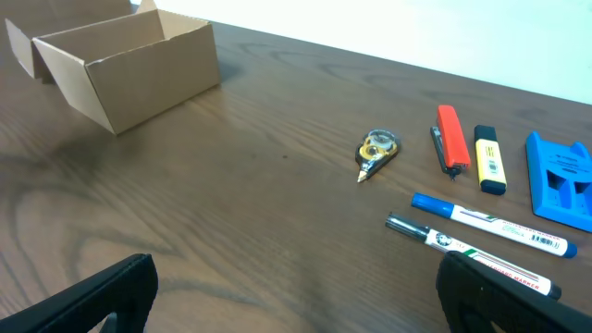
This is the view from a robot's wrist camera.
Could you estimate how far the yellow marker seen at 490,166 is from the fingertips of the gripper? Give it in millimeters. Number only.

330

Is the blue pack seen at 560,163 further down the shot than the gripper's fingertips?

no

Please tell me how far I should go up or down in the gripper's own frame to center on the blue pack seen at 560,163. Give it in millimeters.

down 61

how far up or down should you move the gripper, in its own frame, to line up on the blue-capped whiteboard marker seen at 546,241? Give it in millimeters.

down 101

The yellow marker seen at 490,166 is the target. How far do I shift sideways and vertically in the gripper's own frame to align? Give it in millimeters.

right 221; down 70

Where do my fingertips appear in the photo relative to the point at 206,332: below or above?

above

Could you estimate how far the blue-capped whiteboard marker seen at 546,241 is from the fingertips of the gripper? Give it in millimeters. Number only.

284

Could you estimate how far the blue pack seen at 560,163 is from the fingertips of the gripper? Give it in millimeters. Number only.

370

